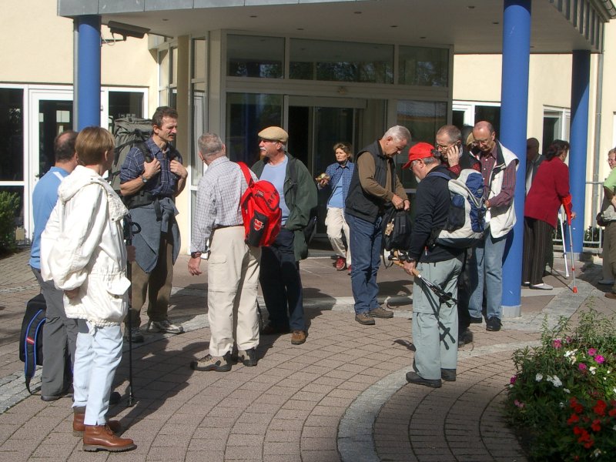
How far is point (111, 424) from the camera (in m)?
4.683
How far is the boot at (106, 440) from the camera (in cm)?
452.3
